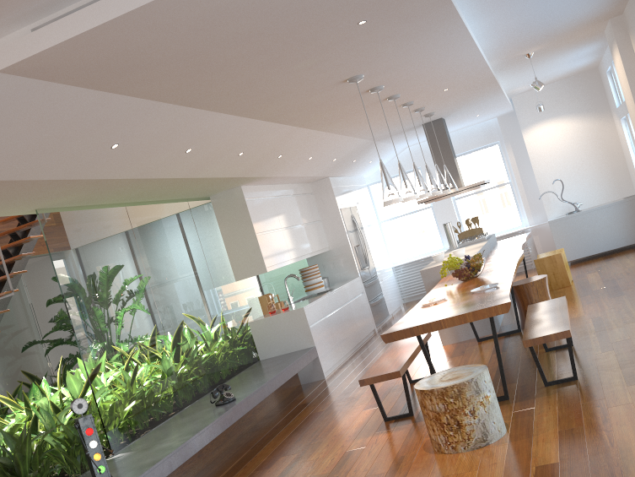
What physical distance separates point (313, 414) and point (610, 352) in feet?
8.23

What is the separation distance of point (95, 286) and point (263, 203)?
306 cm

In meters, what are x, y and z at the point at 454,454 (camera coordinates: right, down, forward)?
(0.80, 1.27, 4.36)

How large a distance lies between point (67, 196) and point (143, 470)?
6.61 ft

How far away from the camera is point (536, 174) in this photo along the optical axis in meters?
11.6

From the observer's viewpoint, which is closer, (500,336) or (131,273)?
(131,273)

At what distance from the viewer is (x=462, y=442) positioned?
14.2 feet

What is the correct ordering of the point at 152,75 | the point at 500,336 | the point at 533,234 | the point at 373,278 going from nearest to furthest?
1. the point at 152,75
2. the point at 500,336
3. the point at 373,278
4. the point at 533,234

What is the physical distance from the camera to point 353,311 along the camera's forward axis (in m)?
9.72

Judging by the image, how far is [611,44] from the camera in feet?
25.9

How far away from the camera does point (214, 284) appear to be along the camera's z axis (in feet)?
25.6

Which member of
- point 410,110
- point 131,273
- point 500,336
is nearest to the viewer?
point 131,273

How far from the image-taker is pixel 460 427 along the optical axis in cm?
434

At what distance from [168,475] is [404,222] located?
8.22m

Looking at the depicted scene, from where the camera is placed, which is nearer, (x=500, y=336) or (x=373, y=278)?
(x=500, y=336)

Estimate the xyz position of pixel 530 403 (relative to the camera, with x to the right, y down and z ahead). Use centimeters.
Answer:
(140, 109, 490)

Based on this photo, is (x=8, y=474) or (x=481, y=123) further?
(x=481, y=123)

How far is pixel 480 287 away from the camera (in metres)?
5.74

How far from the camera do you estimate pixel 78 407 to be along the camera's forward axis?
466 centimetres

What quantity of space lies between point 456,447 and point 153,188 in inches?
133

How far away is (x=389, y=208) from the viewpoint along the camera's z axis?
13.0 meters

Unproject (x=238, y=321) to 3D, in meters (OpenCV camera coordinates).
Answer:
(-0.86, 0.89, 8.05)

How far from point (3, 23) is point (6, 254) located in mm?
5097
